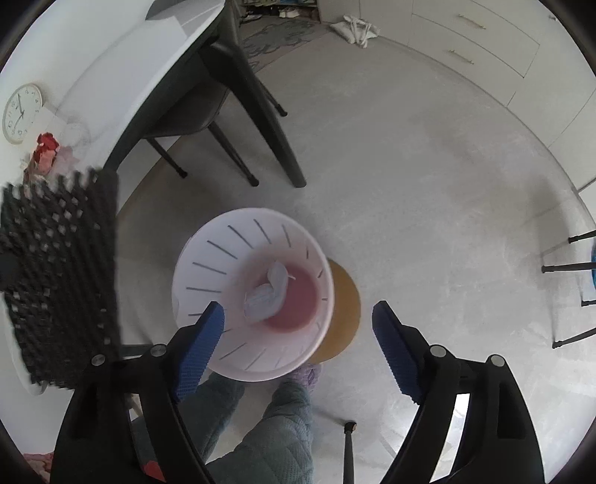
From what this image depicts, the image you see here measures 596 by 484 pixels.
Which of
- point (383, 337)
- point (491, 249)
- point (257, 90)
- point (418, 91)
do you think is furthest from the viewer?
point (418, 91)

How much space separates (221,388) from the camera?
0.588 m

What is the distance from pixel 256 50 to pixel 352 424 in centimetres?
230.8

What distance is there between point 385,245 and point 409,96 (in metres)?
0.861

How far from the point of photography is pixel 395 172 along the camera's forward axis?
2.813ft

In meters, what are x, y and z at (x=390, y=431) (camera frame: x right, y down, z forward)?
(0.364, 0.732, 0.622)

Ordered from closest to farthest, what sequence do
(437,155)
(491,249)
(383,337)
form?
1. (383,337)
2. (491,249)
3. (437,155)

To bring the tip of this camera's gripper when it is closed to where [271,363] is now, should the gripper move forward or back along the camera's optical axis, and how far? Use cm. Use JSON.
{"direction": "forward", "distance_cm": 19.0}

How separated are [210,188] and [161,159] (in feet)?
1.588

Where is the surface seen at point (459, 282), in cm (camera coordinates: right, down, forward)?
(61.9, 14.4, 71.4)

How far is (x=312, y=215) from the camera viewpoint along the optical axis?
876 mm

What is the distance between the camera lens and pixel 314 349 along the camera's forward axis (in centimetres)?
26.9

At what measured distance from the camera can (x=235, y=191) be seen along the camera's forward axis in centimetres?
96.3

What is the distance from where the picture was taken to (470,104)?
86.7 cm

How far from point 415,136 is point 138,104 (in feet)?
3.561

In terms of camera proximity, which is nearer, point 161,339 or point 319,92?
point 161,339

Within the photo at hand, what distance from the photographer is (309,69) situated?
3.609ft

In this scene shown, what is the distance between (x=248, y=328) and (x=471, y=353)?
2.777 ft

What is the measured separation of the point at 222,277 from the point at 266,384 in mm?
556

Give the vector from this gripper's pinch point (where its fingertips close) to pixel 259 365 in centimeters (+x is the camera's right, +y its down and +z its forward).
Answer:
(-6.0, 14.9, 18.7)

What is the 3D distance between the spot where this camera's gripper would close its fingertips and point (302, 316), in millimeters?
380

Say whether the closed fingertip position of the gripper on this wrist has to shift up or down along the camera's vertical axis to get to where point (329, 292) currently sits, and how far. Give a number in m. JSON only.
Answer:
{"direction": "down", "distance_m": 0.022}

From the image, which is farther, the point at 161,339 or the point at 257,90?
the point at 161,339

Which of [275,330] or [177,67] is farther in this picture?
[275,330]

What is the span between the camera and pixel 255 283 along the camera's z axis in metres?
0.508

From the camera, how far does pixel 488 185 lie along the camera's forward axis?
2.517 ft

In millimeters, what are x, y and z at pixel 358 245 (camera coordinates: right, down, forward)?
(219, 3, 818)
